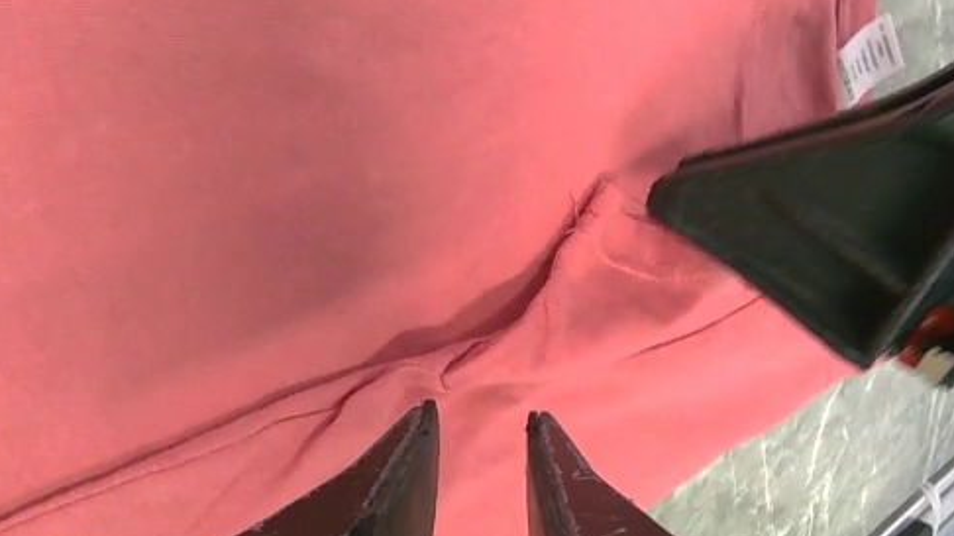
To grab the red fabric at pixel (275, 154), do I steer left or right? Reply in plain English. Looks like left.
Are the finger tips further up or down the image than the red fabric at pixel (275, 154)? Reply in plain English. In the image, the finger tips appear further down.
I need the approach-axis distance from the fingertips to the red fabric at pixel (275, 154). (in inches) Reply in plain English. Roughly 2.9 in.
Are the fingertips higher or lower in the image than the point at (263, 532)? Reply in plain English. The fingertips are higher in the image.
